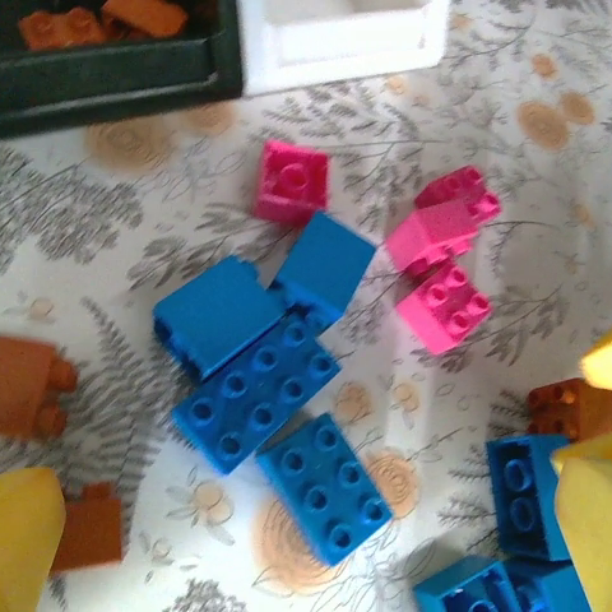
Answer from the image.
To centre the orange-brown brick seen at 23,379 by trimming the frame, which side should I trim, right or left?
right
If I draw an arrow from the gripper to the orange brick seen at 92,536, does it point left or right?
left
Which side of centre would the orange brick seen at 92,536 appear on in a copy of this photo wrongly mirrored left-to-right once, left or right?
right
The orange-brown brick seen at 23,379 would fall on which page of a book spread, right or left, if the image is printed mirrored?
right
